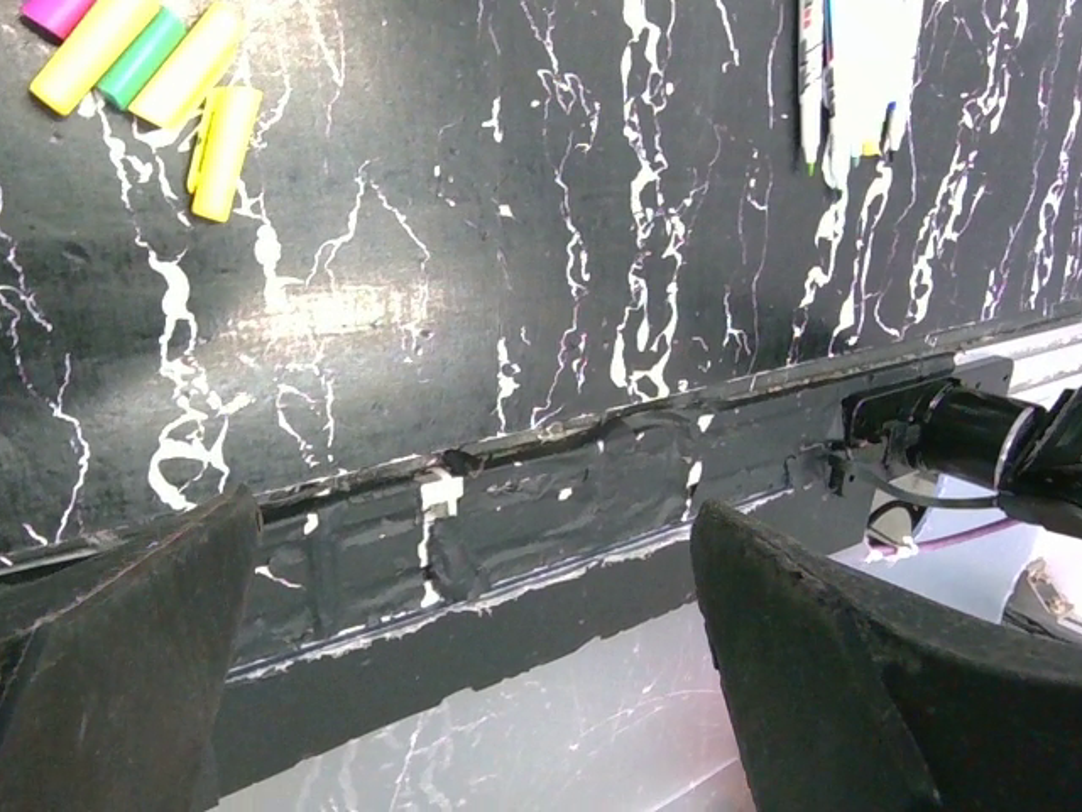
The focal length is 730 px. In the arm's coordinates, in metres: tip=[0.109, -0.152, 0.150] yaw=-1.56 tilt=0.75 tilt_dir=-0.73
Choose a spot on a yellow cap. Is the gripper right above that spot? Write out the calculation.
Yellow cap: pixel (58, 83)
Spot straight below the gripper: (269, 353)
Gap right in the image ≈ -0.053 m
Gap up in the image ≈ 0.087 m
Image right, in the arm's axes = (cos(yaw), sin(yaw)) = (cos(-1.56), sin(-1.56)) = (0.011, -1.000)
Image up, in the arm's axes = (-sin(yaw), cos(yaw)) = (1.000, 0.011)
Move = gap right · image right + gap up · image up = -0.053 · (0.011, -1.000) + 0.087 · (1.000, 0.011) = (0.086, 0.054) m
Target = tip + move = (0.109, -0.152) + (0.086, 0.054) = (0.195, -0.098) m
Distance to move = √(0.086² + 0.054²) = 0.102 m
Lined up (within 0.02 m)? 0.102 ≥ 0.02, so no
